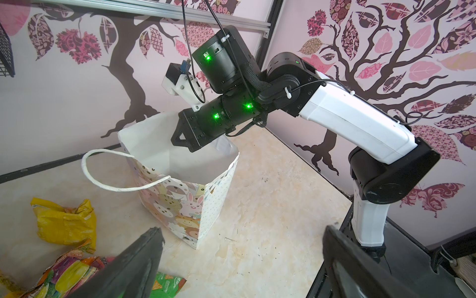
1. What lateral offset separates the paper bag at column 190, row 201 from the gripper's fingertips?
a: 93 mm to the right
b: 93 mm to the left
b
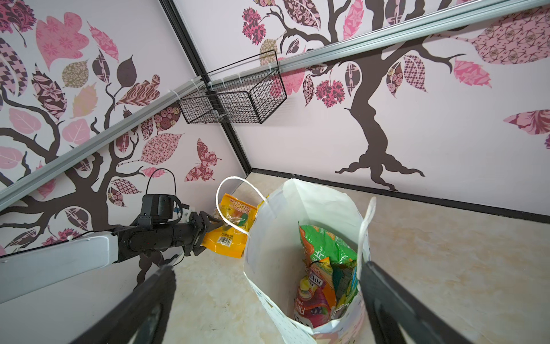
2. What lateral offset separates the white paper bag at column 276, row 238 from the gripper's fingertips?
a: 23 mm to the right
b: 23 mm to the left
a
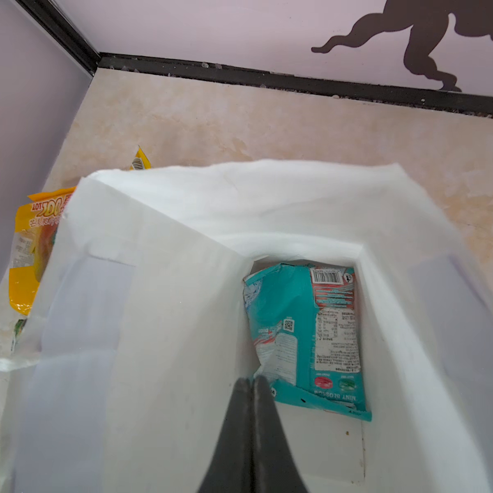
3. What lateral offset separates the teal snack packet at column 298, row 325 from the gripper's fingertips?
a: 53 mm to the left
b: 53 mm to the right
b
